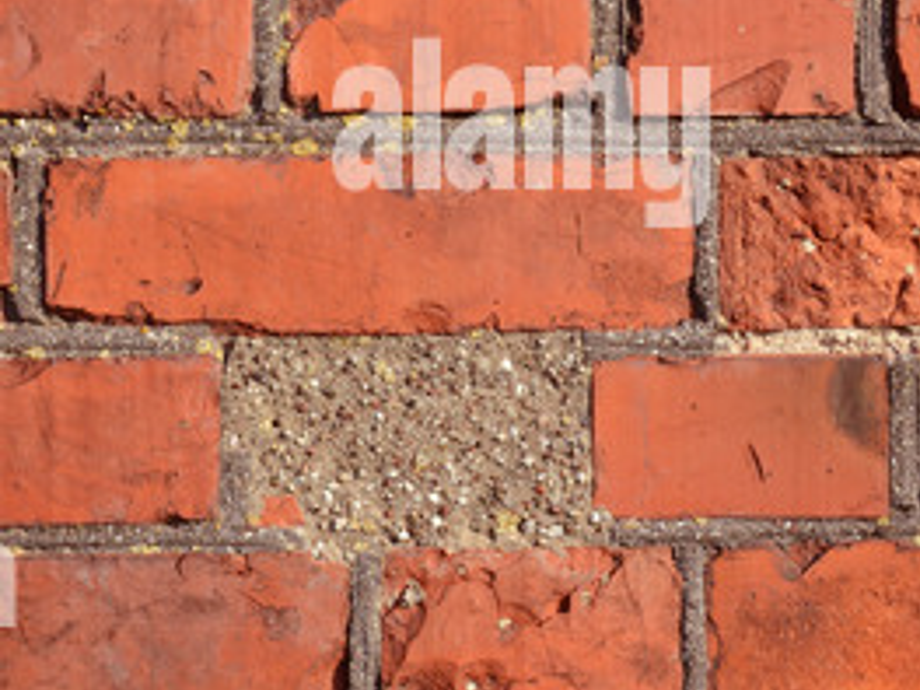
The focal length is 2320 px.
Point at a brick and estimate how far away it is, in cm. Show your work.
Pixel: (355, 250)
Edges: (54, 236), (690, 264)
Size in the image = sqrt((690 - 54)**2 + (264 - 236)**2) = 637 px
Real size ~ 22.3 cm
Depth = focal length * real size / size in the image = 2320 * 22.3 / 637 = 81.2 cm
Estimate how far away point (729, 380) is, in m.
0.821
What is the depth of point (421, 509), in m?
0.815
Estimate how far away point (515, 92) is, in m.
0.817
